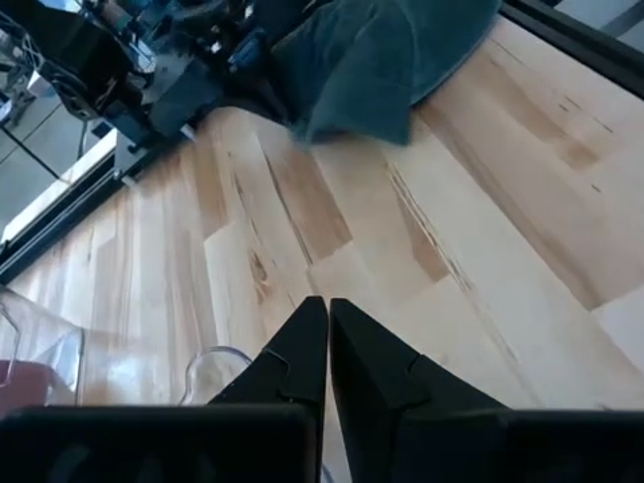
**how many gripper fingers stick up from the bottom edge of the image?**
two fingers

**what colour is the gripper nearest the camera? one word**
black

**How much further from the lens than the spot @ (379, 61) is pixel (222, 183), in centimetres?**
10.8cm

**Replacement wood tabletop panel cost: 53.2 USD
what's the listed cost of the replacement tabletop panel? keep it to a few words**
53.2 USD

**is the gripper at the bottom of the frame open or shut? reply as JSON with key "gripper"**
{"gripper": "shut"}

